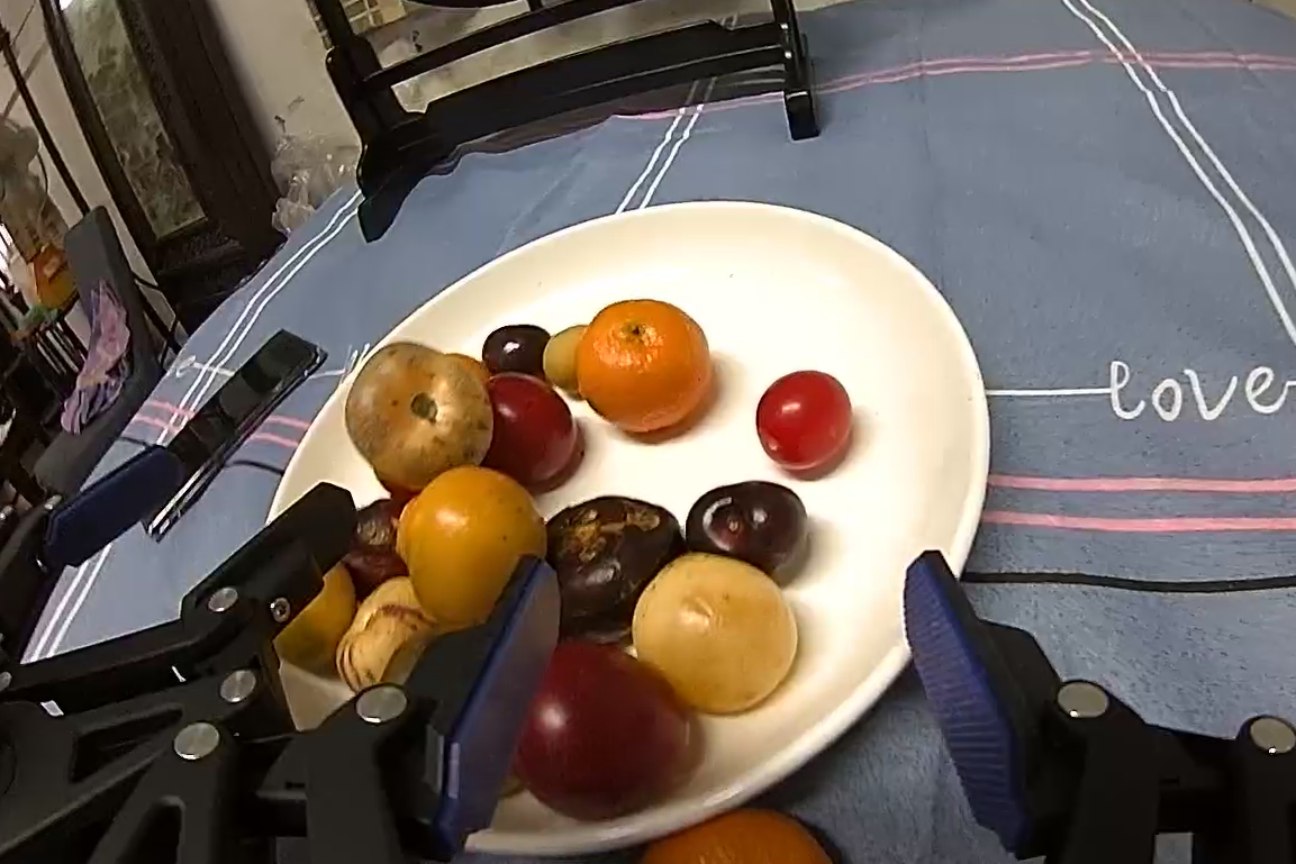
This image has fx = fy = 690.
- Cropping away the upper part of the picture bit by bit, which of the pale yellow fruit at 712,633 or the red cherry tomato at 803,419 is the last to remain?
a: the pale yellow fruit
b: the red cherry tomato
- a: the pale yellow fruit
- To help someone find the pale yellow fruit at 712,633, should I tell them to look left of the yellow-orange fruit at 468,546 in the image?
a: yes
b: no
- b: no
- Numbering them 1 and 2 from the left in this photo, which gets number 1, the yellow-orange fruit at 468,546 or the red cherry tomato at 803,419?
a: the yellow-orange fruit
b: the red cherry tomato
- a: the yellow-orange fruit
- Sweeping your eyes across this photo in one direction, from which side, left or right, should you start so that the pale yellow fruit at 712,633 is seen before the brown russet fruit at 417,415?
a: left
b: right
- b: right
